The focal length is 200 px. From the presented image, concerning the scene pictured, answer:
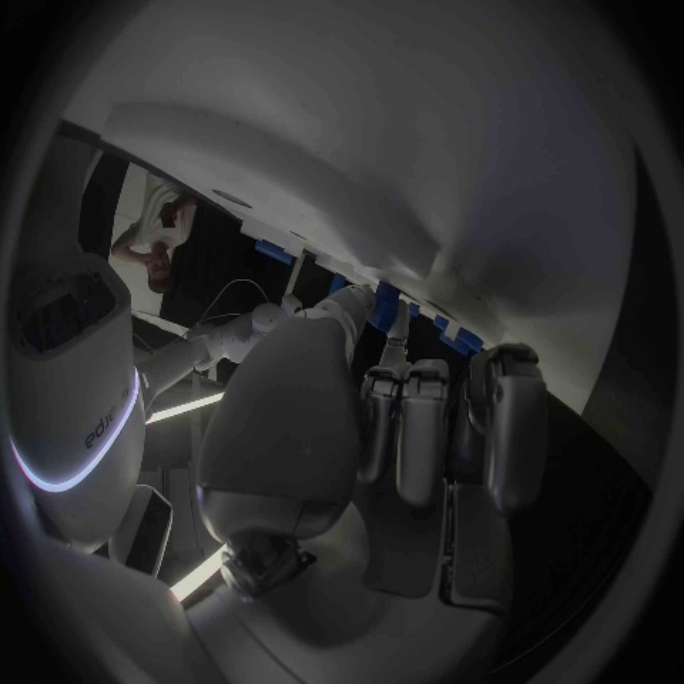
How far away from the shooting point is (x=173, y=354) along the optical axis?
0.421 metres

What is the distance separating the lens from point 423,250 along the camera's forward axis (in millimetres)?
56

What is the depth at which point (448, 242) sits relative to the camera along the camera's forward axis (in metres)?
0.045

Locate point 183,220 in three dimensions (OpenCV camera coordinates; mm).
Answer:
(-927, -560, 791)

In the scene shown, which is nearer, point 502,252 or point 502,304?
point 502,252

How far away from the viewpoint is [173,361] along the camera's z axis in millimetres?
415

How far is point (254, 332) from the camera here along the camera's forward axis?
1.372ft

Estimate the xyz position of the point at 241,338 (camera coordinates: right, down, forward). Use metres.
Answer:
(-0.247, -0.008, 0.423)

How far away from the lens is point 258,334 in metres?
0.416

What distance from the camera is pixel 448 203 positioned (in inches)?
1.18

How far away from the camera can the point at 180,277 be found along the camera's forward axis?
96.7 centimetres

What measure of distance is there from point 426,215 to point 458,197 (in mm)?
12

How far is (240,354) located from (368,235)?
468mm

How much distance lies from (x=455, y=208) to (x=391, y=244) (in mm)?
24

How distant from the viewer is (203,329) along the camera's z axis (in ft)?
1.586

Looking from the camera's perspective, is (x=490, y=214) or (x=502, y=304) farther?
(x=502, y=304)

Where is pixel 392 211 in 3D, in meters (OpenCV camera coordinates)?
(0.012, -0.026, 0.044)

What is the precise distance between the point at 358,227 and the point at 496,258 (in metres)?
0.037

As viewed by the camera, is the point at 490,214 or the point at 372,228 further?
the point at 372,228

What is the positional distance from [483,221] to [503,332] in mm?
91

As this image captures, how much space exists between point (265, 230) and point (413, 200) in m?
0.174
